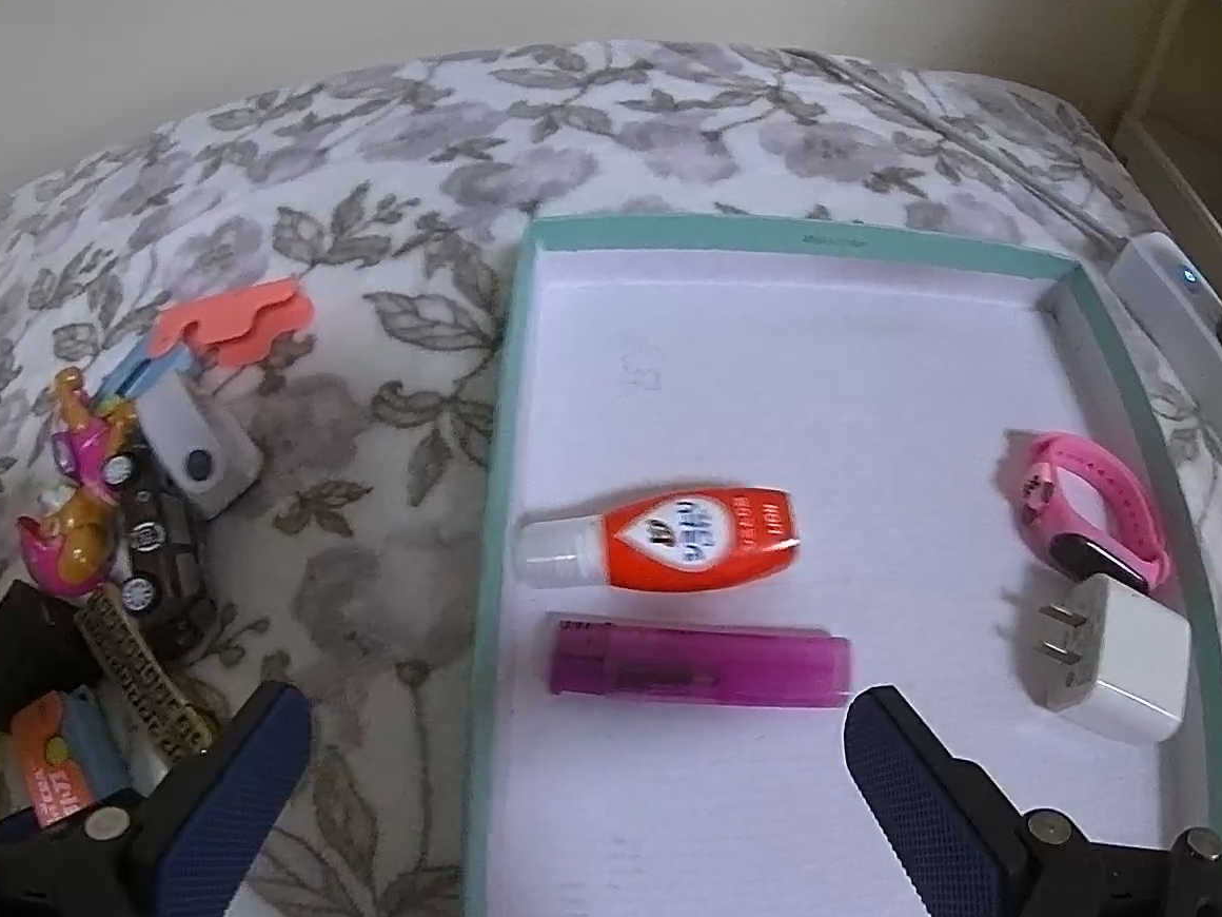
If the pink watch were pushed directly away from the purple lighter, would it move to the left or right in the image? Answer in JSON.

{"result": "right"}

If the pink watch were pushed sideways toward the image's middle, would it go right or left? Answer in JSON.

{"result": "left"}

